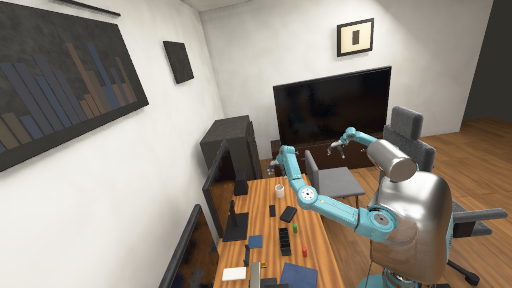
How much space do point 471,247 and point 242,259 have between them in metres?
2.094

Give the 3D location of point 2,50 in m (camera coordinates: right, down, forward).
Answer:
(-0.781, -0.288, 0.610)

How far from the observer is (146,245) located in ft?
3.814

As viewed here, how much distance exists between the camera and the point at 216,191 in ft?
3.647

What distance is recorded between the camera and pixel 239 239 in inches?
54.35

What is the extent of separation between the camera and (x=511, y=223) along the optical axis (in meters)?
1.907

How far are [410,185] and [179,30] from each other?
2.405 metres

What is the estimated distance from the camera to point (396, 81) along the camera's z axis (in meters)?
3.248

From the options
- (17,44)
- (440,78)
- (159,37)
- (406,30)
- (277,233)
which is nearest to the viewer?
(17,44)

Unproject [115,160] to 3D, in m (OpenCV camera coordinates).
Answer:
(-0.732, 0.086, 1.032)

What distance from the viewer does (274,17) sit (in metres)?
2.923

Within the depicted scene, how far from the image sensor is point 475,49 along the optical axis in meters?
3.025

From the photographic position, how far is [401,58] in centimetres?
310.4

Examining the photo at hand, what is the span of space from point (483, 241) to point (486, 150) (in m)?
1.963

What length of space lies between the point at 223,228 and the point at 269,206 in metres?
0.577

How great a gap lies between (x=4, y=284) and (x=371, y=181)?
3237mm

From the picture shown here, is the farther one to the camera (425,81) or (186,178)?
(425,81)

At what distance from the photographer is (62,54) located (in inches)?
31.17

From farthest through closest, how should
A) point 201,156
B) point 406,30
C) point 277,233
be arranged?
point 406,30 > point 201,156 > point 277,233

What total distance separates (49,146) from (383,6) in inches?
152.28

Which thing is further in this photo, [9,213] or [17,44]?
[17,44]

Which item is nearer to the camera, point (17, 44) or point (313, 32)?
point (17, 44)

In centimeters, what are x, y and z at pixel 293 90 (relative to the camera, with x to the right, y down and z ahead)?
(50.9, -72.6, 268.6)
